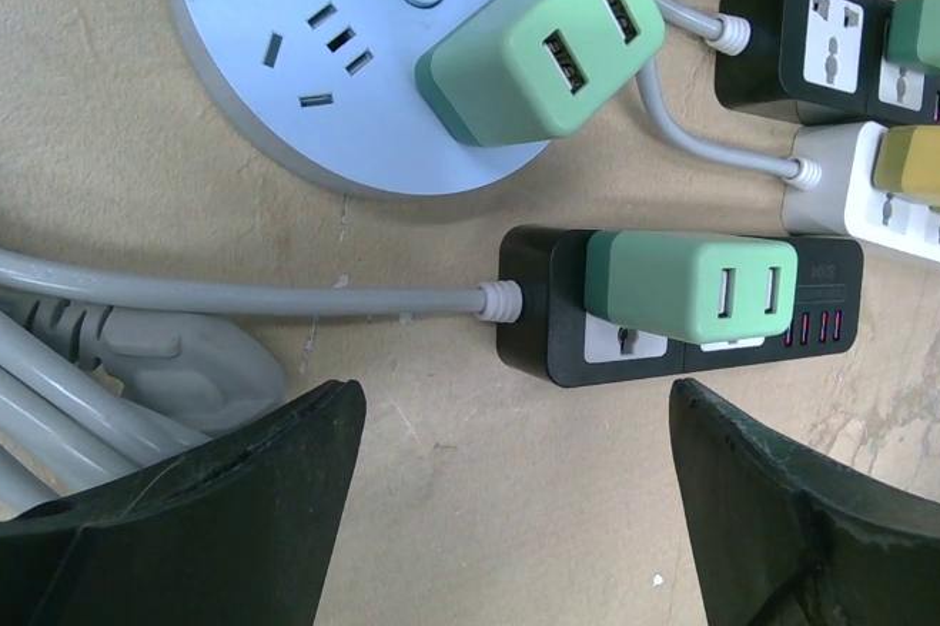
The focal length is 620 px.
(1) To put a marker next to the black power strip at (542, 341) on the side nearest the green plug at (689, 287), should it go on the left or right of the black power strip in the photo?
Solution: Right
(2) Approaching the green plug to sweep it apart from the black power strip: come at it from the left or right, in camera terms?
Solution: Left
